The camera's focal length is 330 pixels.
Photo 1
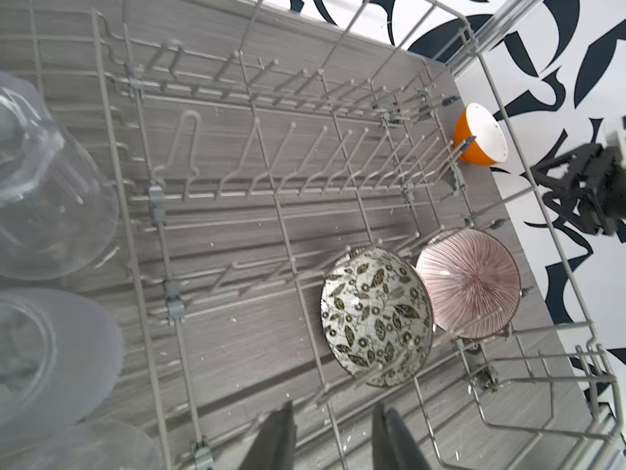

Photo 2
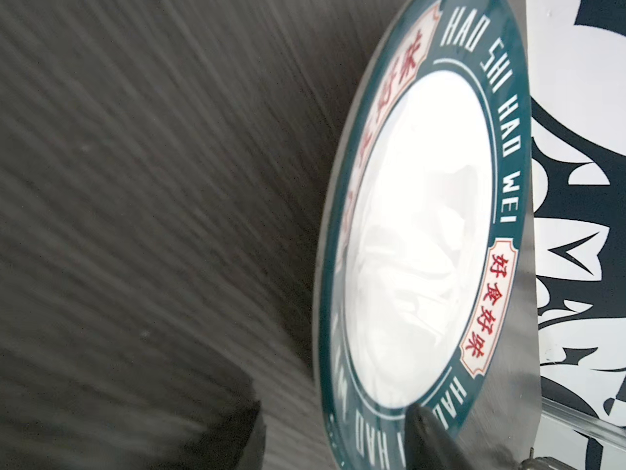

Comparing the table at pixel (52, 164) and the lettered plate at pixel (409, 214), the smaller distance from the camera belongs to the table.
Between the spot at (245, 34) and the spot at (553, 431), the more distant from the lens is the spot at (553, 431).
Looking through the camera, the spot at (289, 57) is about 0.089 m away.
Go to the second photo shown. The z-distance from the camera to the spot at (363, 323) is 0.123 m.
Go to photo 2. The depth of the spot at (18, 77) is 0.054 m.
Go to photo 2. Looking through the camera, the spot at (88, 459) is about 0.068 m away.
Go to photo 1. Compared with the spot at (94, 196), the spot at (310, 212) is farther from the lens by 0.189 m.
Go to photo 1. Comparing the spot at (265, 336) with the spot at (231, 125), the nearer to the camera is the spot at (265, 336).
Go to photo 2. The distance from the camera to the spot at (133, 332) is 0.071 m.
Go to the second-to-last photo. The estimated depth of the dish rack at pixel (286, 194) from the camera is 0.386 m.
